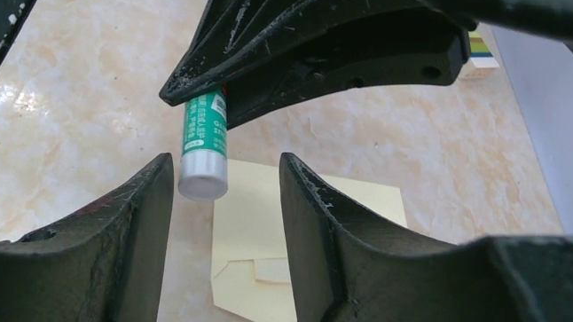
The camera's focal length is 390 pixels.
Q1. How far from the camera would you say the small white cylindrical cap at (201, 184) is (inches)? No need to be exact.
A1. Roughly 6 in.

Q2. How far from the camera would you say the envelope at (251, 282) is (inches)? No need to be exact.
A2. Roughly 13 in.

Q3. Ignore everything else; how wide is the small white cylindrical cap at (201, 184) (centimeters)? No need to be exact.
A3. Roughly 2 cm.

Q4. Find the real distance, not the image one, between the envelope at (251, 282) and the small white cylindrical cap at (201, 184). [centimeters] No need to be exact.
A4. Roughly 21 cm.

